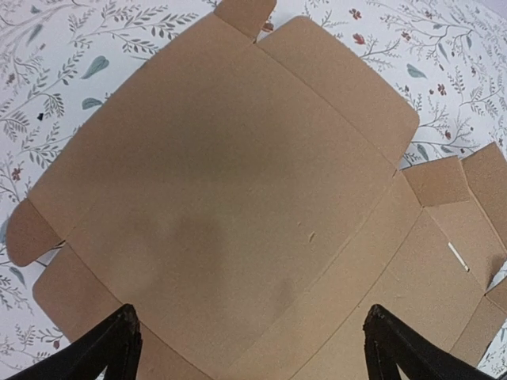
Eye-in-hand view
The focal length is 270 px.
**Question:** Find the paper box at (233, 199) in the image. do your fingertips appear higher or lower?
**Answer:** lower

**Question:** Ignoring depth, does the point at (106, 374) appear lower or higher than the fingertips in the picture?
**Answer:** lower

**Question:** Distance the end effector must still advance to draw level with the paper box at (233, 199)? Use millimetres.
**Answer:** 134

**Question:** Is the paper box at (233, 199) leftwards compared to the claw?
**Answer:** yes

